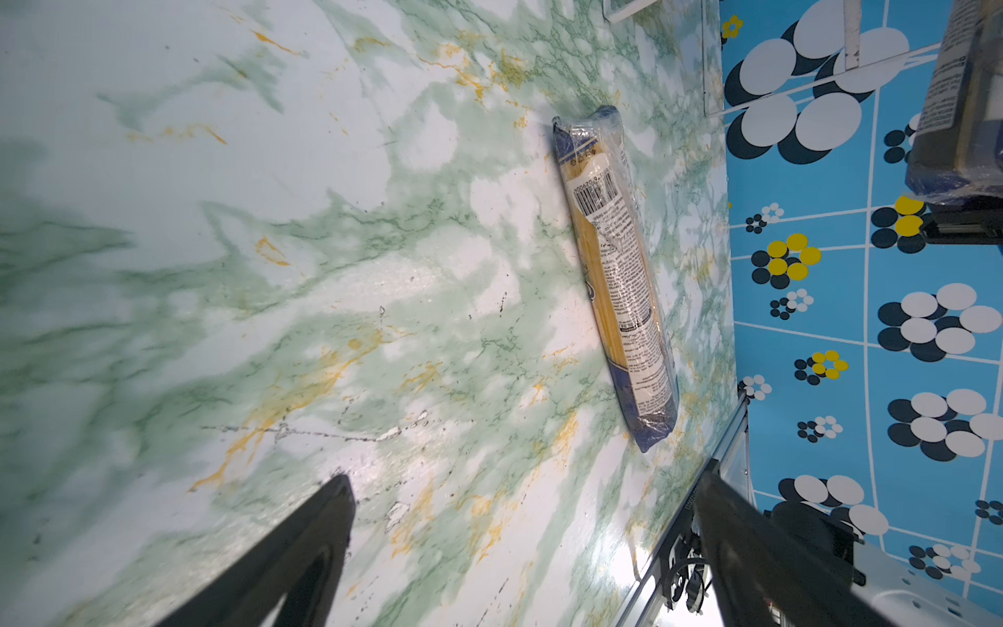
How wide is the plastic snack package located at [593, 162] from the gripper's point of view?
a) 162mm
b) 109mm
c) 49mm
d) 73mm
c)
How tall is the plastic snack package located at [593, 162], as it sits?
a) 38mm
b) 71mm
a)
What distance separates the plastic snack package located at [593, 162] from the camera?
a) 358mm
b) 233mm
b)
